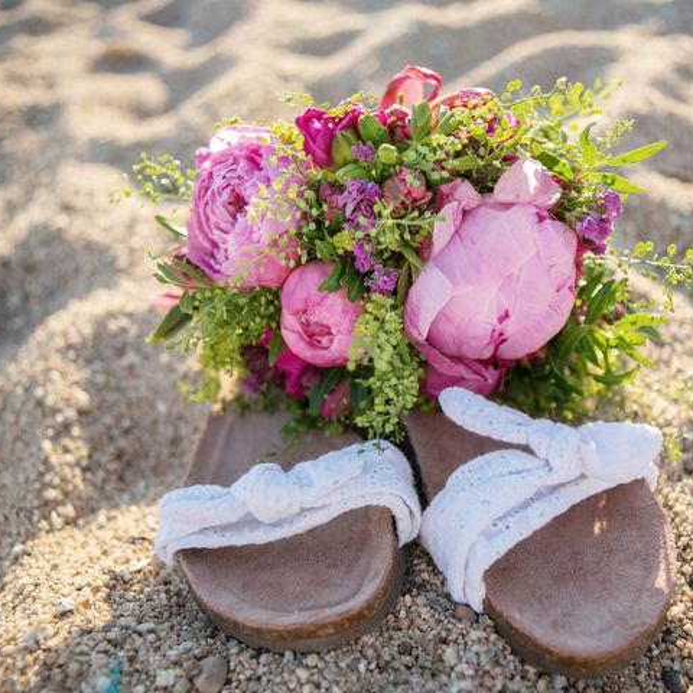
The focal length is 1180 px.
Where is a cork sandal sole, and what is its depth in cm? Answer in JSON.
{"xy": [569, 566], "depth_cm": 49.0}
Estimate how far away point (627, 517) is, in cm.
50.7
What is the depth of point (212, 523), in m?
0.502
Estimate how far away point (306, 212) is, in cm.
47.9
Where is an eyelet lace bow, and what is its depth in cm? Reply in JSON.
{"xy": [288, 501], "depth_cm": 49.4}
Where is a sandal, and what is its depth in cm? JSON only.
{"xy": [547, 529], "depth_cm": 50.4}
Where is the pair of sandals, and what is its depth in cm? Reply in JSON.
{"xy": [477, 527], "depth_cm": 48.2}
